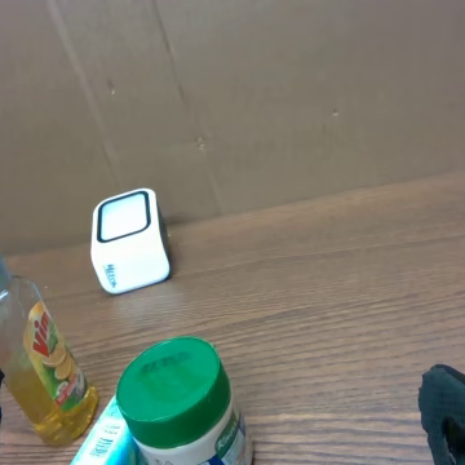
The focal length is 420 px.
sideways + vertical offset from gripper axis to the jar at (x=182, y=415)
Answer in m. 0.021 meters to the left, 0.113 meters down.
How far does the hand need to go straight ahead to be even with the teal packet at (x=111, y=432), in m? ~0.118 meters.
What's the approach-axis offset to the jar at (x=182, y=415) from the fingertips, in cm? ~9.1 centimeters.
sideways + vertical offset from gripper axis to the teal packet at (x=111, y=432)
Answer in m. 0.071 meters to the left, 0.158 meters down.
